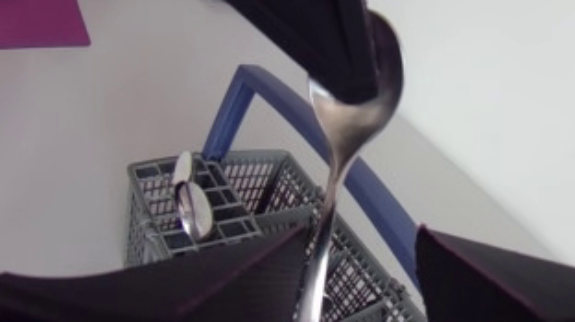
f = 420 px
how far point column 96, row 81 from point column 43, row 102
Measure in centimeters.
Approx. 9.4 cm.
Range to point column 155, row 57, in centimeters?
Approx. 65.3 cm.
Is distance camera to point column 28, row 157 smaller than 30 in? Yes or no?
Yes.
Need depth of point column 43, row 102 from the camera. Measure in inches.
Approx. 18.5 in.
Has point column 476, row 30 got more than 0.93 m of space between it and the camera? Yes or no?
No.
